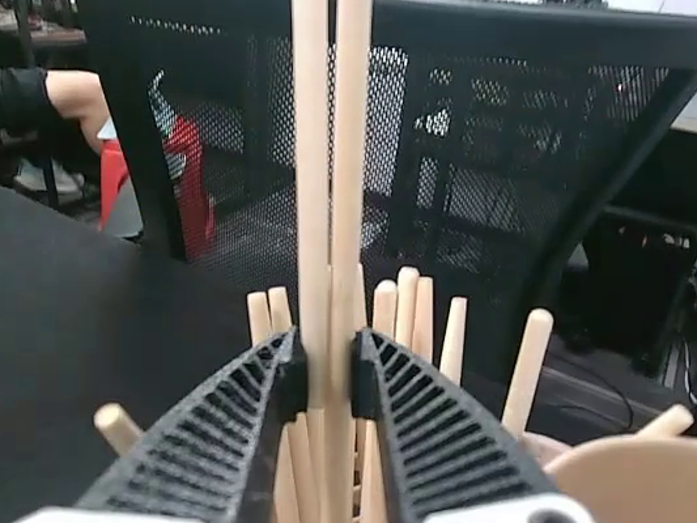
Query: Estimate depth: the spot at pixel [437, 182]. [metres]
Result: About 0.459 m.
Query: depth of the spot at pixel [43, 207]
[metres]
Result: 0.534 m or so.
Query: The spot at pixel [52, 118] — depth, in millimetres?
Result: 1782 mm from the camera.
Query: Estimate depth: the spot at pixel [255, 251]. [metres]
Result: Estimated at 0.500 m.
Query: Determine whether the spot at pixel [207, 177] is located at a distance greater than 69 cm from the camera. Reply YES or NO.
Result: NO
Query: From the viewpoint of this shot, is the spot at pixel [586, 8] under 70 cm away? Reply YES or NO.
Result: YES
